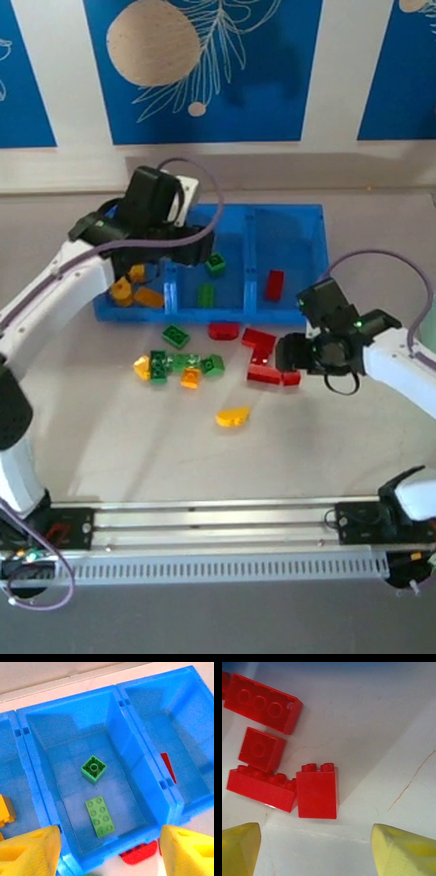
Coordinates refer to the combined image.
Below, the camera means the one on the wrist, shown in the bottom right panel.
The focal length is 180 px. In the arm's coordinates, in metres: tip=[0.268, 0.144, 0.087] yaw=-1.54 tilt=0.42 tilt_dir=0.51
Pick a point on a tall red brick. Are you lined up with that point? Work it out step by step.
Tall red brick: pixel (317, 791)
Spot straight below the gripper: (327, 806)
Offset right in the picture: about -0.008 m
Offset up in the picture: about 0.011 m
Picture right, in the arm's axes = (cos(yaw), sin(yaw)) = (cos(-1.54), sin(-1.54)) = (0.031, -1.000)
Picture up, in the arm's axes = (-sin(yaw), cos(yaw)) = (1.000, 0.031)
Move = offset right * picture right + offset up * picture up = -0.008 * (0.031, -1.000) + 0.011 * (1.000, 0.031) = (0.011, 0.008) m
New position = tip + move = (0.268, 0.144) + (0.011, 0.008) = (0.279, 0.152) m
Length of the move = sqrt(0.011^2 + 0.008^2) = 0.014 m
Lined up (within 0.02 m)? 0.014 < 0.02, so yes
